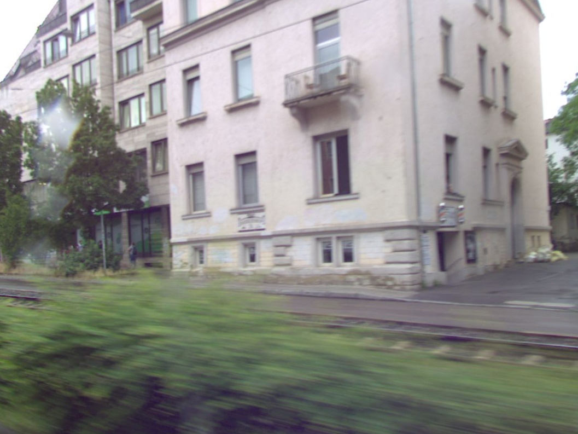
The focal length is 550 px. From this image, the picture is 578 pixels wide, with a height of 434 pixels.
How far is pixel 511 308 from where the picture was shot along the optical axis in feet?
48.0

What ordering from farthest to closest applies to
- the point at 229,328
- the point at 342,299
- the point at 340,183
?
1. the point at 340,183
2. the point at 342,299
3. the point at 229,328

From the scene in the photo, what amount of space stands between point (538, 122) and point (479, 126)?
991 centimetres

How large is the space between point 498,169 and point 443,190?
664 centimetres

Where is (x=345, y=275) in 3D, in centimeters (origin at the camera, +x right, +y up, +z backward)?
(199, -200, -1916)

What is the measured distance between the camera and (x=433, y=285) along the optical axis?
62.2 feet

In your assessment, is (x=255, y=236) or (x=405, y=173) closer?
(x=405, y=173)

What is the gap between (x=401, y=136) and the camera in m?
18.2

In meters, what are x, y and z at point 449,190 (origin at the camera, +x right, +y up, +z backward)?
(6.23, 0.97, -21.64)

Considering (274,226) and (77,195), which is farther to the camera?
(77,195)

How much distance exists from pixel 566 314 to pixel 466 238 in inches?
328

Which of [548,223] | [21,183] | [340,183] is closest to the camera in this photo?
[340,183]

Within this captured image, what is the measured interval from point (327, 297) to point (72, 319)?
8298 mm

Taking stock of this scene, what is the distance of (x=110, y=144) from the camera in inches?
1099

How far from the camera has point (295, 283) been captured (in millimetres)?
20475

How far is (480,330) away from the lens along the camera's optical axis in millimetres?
10692

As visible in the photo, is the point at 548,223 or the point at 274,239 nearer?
the point at 274,239

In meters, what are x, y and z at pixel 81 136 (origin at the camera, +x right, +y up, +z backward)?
(-10.65, 4.00, -27.77)

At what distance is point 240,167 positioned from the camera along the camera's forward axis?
908 inches

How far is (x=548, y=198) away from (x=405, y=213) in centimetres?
1795

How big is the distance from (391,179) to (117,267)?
16.5 meters

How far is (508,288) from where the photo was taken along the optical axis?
1890 centimetres

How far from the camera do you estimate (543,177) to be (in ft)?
104
